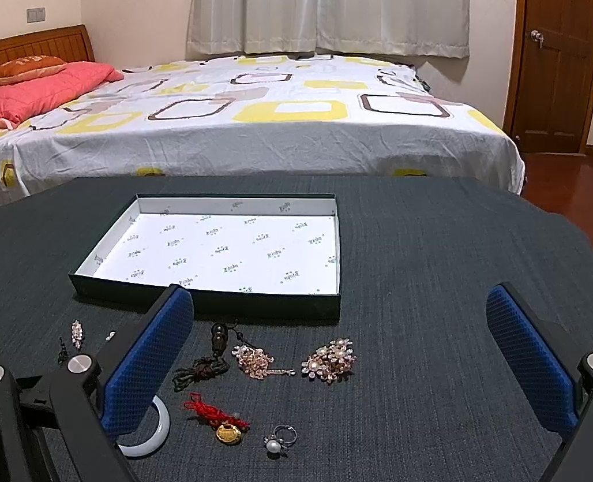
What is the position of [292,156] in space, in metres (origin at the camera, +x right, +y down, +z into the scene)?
(-0.010, -0.171, 0.713)

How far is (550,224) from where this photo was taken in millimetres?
466

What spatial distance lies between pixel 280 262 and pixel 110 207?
14.69 inches

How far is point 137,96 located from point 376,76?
37.23 inches

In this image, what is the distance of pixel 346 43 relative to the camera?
174.6 cm

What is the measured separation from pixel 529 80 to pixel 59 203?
2.480m

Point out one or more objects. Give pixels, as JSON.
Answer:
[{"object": "white bangle", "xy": [158, 434]}]

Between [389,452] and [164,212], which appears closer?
[389,452]

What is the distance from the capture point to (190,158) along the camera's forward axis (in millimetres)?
739

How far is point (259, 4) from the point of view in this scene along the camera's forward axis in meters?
1.644

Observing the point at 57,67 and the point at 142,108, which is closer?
the point at 142,108

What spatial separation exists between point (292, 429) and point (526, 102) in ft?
7.927

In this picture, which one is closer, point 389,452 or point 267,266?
point 389,452

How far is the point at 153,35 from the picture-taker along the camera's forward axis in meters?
1.860

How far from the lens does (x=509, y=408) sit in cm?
24.6

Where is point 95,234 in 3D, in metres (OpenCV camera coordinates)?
(-0.330, 0.001, 0.517)

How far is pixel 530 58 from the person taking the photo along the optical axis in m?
1.667

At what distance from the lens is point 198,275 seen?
1.398 feet
